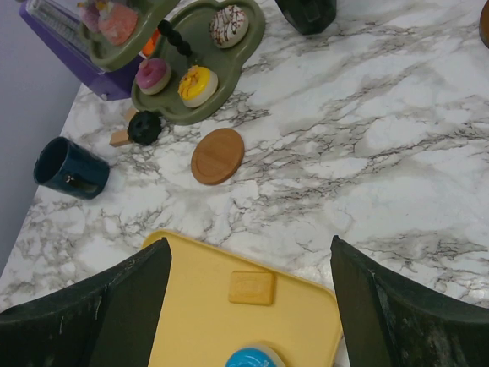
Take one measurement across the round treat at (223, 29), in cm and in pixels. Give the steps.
True size ≈ 6.6 cm
Edge pixels: (211, 36), (246, 17)
Size in the image = √((246 - 211)² + (36 - 17)²) = 40 px
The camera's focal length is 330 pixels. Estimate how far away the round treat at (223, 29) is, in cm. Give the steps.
Distance = focal length · true size / size in the image = 330 · 6.6 / 40 = 54.5 cm
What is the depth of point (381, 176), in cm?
36.2
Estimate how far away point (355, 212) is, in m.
0.36
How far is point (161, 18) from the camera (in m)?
0.43
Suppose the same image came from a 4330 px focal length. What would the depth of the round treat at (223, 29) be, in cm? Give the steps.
Distance = focal length · true size / size in the image = 4330 · 6.6 / 40 = 714.5 cm
